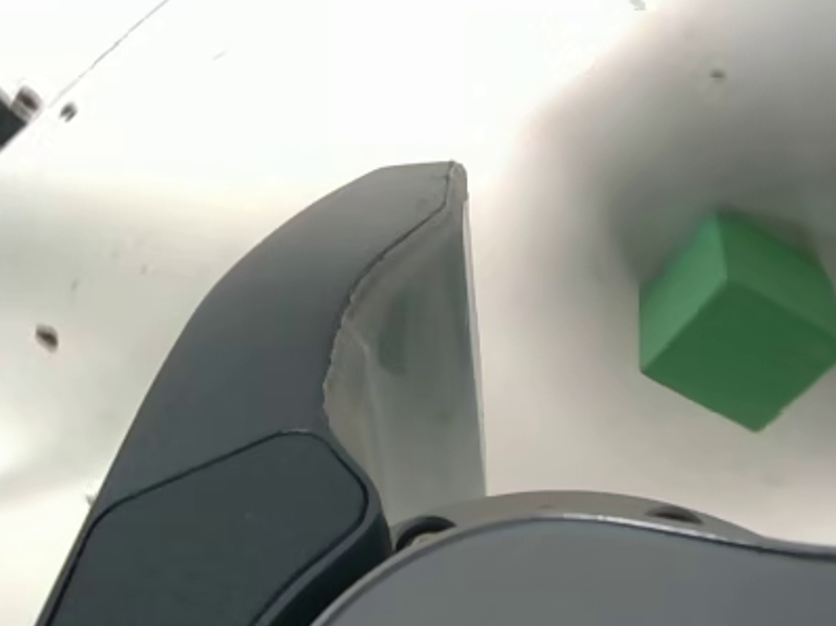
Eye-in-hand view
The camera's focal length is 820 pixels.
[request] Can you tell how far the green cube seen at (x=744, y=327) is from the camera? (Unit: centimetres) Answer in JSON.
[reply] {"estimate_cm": 21}
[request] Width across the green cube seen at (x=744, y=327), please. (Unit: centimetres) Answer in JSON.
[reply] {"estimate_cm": 5}
